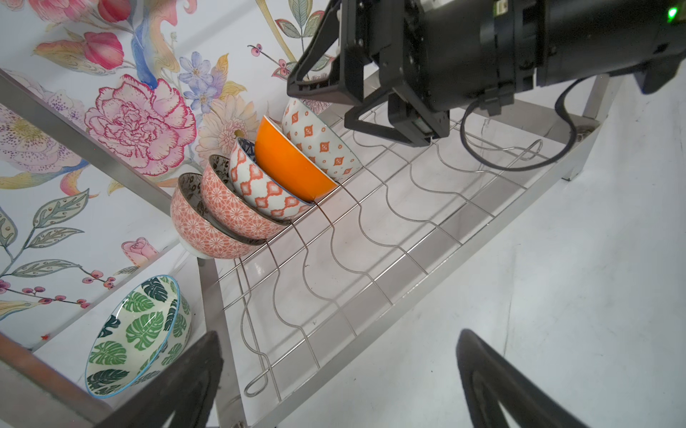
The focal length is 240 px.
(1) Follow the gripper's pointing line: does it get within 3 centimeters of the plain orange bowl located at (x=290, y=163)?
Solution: no
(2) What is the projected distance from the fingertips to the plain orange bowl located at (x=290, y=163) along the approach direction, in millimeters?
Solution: 172
